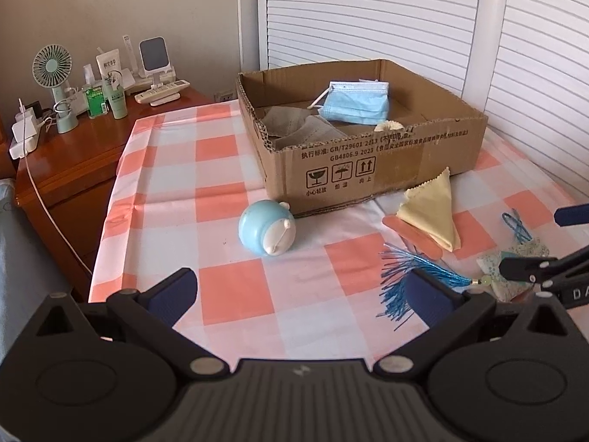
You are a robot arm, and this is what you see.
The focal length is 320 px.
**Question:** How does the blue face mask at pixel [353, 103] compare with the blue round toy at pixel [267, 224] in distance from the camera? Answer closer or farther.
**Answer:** farther

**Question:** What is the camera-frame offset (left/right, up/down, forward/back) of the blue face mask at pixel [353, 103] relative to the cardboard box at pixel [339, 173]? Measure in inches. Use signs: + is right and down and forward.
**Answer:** (1.4, -4.0, 4.9)

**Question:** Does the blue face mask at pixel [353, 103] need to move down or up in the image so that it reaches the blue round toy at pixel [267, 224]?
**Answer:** down

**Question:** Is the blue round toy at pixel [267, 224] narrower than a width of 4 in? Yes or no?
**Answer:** Yes.

